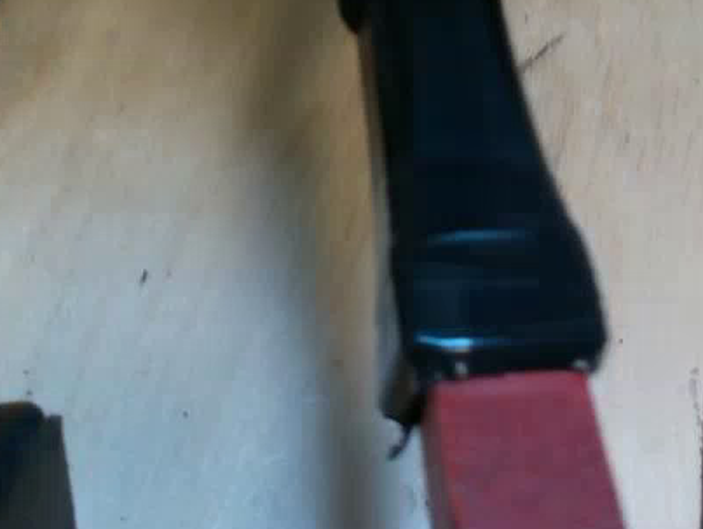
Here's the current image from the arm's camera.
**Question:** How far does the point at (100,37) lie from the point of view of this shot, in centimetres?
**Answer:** The point at (100,37) sits about 33.0 centimetres away.

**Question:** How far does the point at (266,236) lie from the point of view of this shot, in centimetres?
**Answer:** The point at (266,236) sits about 30.0 centimetres away.

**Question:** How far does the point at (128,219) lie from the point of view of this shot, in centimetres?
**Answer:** The point at (128,219) sits about 30.2 centimetres away.

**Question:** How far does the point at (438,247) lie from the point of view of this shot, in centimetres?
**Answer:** The point at (438,247) sits about 12.3 centimetres away.

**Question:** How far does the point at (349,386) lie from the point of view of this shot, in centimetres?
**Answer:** The point at (349,386) sits about 28.1 centimetres away.

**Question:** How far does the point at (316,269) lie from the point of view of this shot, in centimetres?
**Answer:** The point at (316,269) sits about 29.6 centimetres away.

